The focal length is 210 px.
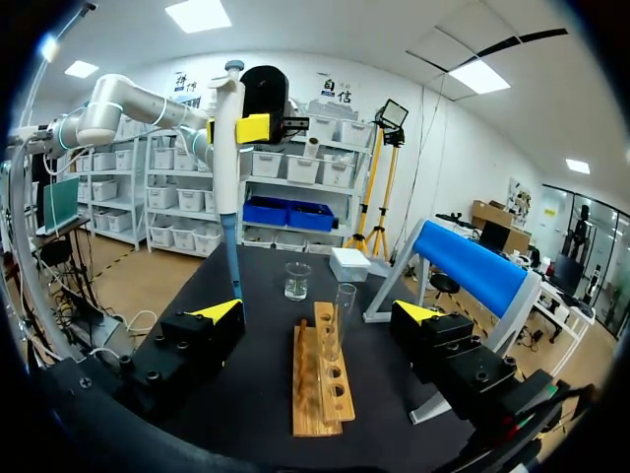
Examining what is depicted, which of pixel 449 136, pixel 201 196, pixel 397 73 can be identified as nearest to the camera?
pixel 201 196

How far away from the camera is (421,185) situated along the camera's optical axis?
2531 millimetres

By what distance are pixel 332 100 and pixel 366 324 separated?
7.951ft

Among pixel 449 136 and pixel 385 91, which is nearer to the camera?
pixel 385 91

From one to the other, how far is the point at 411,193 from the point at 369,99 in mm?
1339

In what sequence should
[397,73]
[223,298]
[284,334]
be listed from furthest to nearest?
[397,73] > [223,298] > [284,334]

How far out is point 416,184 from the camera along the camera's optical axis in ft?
8.26

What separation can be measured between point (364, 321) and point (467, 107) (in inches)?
138.93

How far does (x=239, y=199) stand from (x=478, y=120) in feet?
12.33

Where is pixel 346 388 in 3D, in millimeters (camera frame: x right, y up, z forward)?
(34, -198, 203)

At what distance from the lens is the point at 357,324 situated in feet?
1.49

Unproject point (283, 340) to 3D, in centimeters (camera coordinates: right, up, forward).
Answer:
(-7.3, -22.1, 37.3)

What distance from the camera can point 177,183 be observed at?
2.11 metres

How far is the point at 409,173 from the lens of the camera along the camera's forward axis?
2447 millimetres

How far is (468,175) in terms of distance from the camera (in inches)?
101.18

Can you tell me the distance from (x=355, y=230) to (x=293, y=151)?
1065mm

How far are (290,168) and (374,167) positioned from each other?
2.436 ft

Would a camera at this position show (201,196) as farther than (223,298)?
Yes

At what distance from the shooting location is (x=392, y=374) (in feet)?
1.00

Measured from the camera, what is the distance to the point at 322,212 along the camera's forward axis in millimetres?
2205

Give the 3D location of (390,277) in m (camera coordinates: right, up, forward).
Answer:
(0.161, -0.106, 0.444)

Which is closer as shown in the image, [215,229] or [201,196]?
[201,196]

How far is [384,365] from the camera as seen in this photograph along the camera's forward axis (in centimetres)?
33.2
